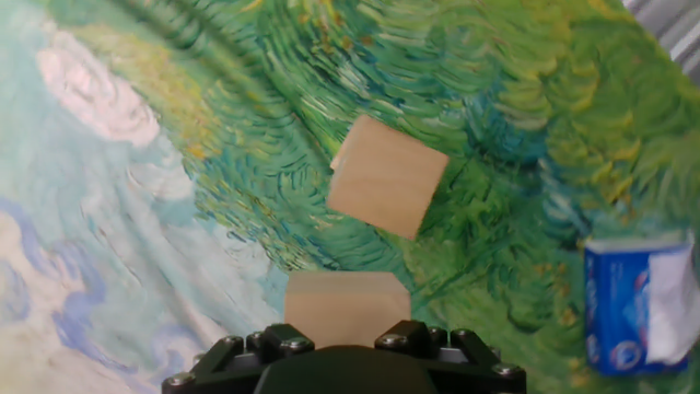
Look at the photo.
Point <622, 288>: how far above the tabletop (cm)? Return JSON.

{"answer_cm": 4}

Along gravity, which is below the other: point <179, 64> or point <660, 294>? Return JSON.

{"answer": "point <179, 64>"}

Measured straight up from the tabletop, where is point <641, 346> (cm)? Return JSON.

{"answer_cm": 5}

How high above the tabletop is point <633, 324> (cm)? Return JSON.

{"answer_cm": 4}

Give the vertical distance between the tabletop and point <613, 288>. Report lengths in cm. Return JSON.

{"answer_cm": 4}

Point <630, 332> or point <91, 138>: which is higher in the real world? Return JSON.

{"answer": "point <630, 332>"}

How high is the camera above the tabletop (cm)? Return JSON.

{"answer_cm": 54}

